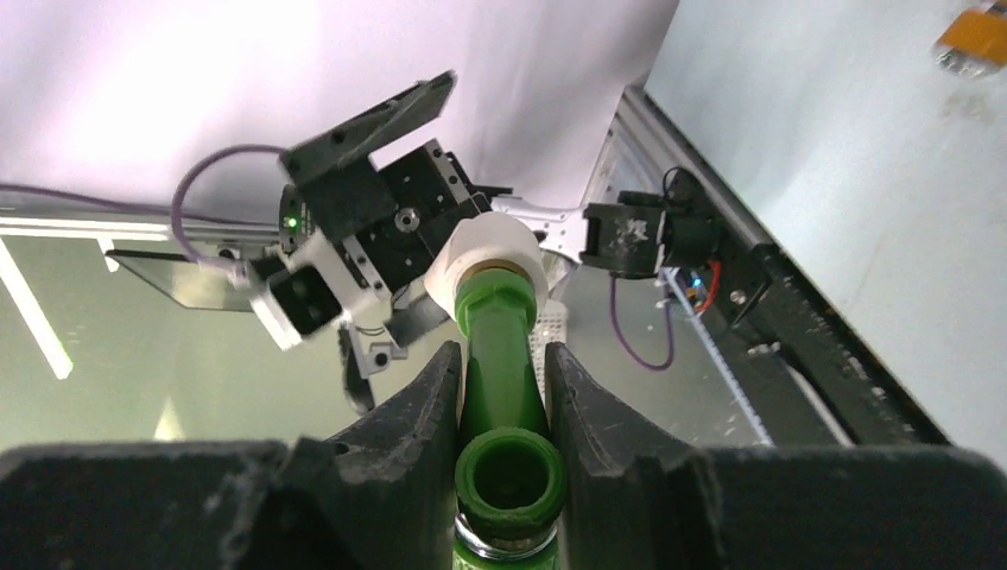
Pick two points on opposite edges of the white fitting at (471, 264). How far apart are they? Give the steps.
Actual span ≈ 4.2 cm
Edge pixels: (427, 270), (540, 256)
Span in the image = √((540 − 427)² + (270 − 256)²) = 114 px
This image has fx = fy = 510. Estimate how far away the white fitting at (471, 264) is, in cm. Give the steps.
Depth = focal length × actual span / span in the image = 510 × 4.2 / 114 = 18.8 cm
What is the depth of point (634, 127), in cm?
73.9
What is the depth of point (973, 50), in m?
0.30
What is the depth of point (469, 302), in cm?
16.5
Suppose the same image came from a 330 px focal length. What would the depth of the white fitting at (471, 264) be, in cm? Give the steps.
Depth = focal length × actual span / span in the image = 330 × 4.2 / 114 = 12.2 cm
